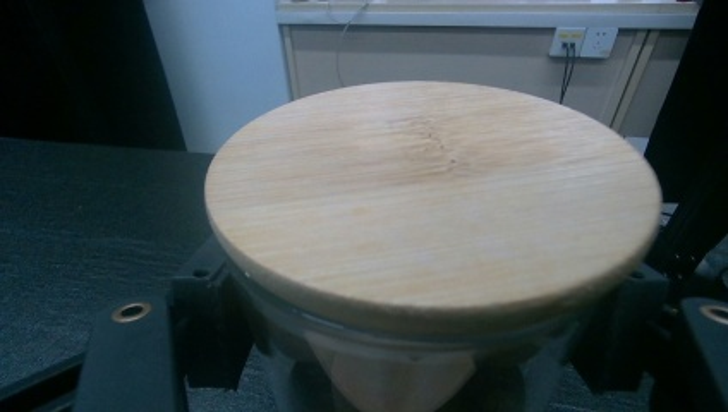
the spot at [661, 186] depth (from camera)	46.3 in.
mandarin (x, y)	Not in frame.
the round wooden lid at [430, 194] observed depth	2.5 in.
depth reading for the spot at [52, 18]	46.2 in.
